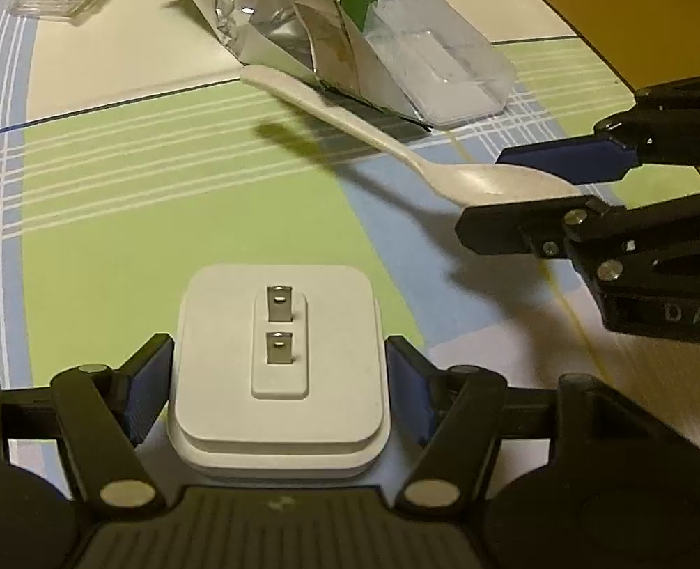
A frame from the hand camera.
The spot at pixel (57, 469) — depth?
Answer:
Depth: 15.2 cm.
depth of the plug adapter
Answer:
About 13.3 cm.
